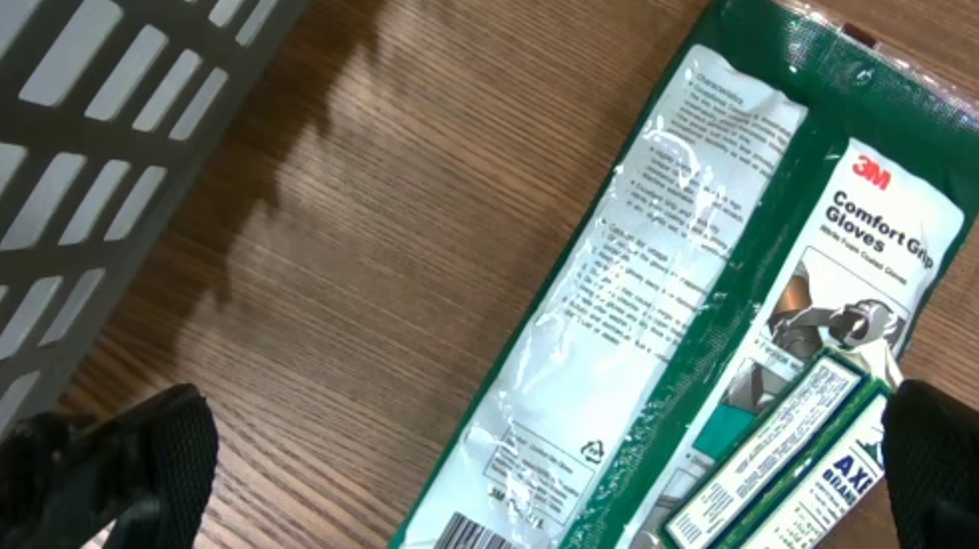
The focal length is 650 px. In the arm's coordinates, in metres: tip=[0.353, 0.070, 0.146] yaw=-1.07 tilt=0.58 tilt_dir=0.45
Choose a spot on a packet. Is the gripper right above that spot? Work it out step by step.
Packet: at (602, 390)
Where the gripper would land: (539, 332)
Gap right in the image ≈ 0.022 m
Gap up in the image ≈ -0.020 m
Image right, in the arm's axes = (cos(yaw), sin(yaw)) = (cos(-1.07), sin(-1.07)) = (0.480, -0.877)
Image up, in the arm's axes = (-sin(yaw), cos(yaw)) = (0.877, 0.480)
Move = gap right * image right + gap up * image up = 0.022 * (0.480, -0.877) + (-0.020) * (0.877, 0.480) = (-0.007, -0.029) m
Target = tip + move = (0.353, 0.070) + (-0.007, -0.029) = (0.346, 0.041) m
Distance to move = sqrt((-0.007)^2 + (-0.029)^2) = 0.030 m
Lined up (within 0.02 m)? 0.030 >= 0.02, so no
